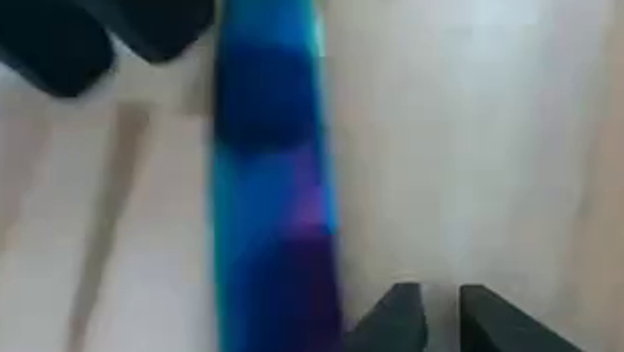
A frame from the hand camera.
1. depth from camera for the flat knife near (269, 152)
It's 4.9 in away.
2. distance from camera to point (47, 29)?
It's roughly 4.3 in from the lens.
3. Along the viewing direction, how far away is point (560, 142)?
Its depth is about 5.0 in.
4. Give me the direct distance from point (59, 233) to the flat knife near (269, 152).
Somewhere around 1.7 in.
